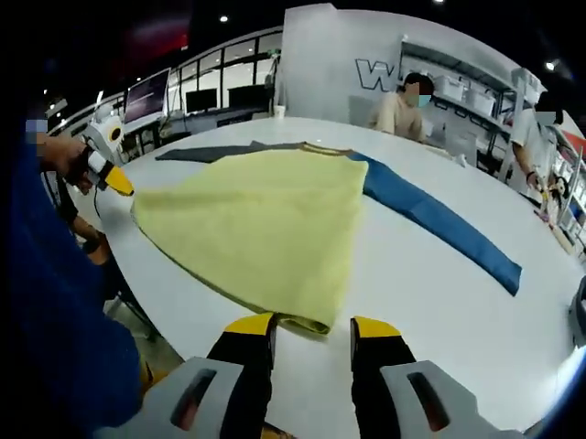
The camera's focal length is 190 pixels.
### How far is point column 381, row 154 from me, looking through this camera (cm)?
Depth: 57.6 cm.

### In terms of depth, which comes first from the camera: the garment located at column 261, row 224 or point column 347, row 360?
Pretty sure it's point column 347, row 360.

### How far are point column 158, row 230 and point column 381, row 154 from each other (cm)?
That's roughly 63.5 cm.

### ok so point column 158, row 230 and point column 187, row 315, which one is further away from the camera in this shot
Point column 158, row 230 is further.

### is point column 407, row 283 further away than 8 cm from cam
Reply YES or NO.
YES

### Can you tell me which is farther away, point column 347, row 104 or point column 205, row 166?
Point column 347, row 104, it's more distant.

